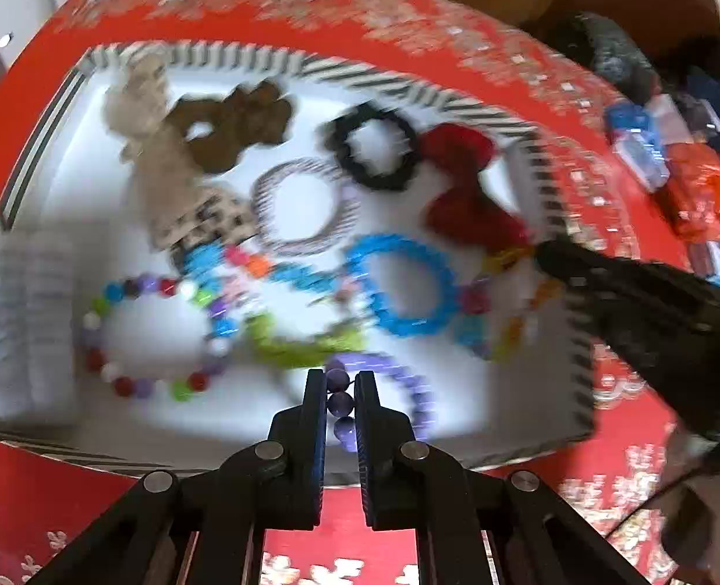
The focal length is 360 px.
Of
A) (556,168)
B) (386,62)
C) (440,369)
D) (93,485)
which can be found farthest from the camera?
(556,168)

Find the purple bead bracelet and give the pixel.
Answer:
(415, 389)

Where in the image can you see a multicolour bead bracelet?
(150, 336)

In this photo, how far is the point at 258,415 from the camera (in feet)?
0.493

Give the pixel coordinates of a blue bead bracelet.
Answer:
(400, 290)

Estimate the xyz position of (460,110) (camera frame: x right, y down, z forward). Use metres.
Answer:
(0.073, -0.130, 0.227)

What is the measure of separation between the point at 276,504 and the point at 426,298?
0.149 m

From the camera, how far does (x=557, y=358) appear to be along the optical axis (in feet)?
0.675

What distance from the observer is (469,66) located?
12.29 inches

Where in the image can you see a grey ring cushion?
(31, 325)

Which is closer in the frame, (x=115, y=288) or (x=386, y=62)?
(x=115, y=288)

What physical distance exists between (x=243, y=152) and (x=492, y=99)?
0.255 meters

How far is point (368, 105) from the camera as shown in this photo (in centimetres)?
21.3

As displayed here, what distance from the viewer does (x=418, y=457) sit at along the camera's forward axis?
7.5 centimetres

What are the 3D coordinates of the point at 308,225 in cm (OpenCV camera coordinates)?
(-2.7, -3.6, 18.7)

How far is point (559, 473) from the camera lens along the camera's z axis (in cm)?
19.8

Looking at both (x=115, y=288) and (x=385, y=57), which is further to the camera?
(x=385, y=57)

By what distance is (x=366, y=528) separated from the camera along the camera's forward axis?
151 mm

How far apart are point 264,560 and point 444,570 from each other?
0.433 ft

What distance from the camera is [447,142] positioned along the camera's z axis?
0.226 metres

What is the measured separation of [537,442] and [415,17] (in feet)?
1.402
